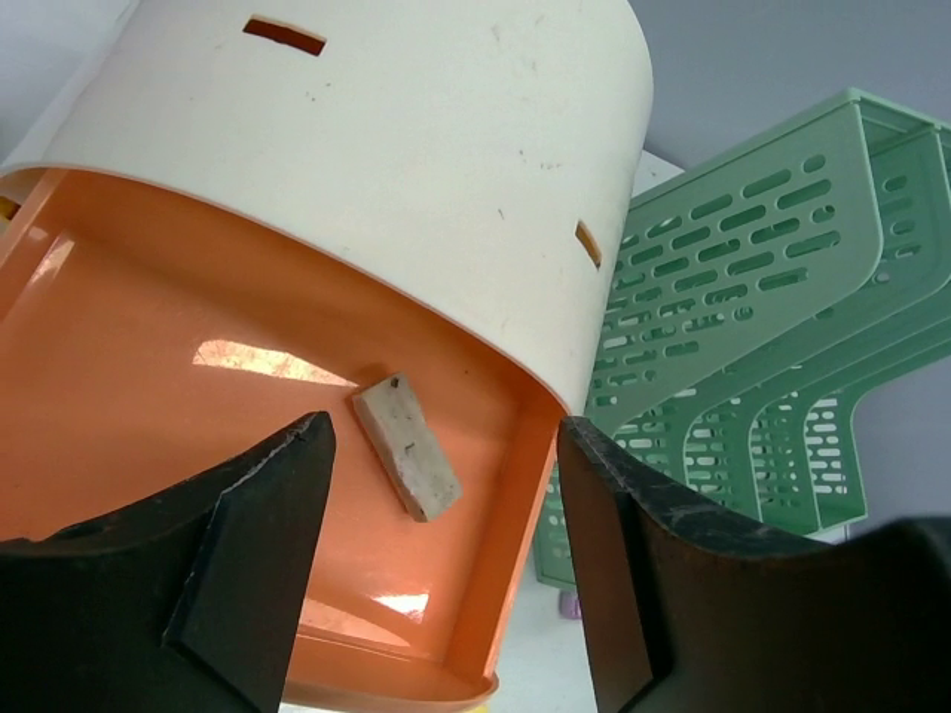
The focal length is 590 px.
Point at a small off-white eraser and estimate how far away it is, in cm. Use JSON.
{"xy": [388, 409], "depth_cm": 21.3}
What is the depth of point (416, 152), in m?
0.161
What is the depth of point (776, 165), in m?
0.280
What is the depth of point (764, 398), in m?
0.455
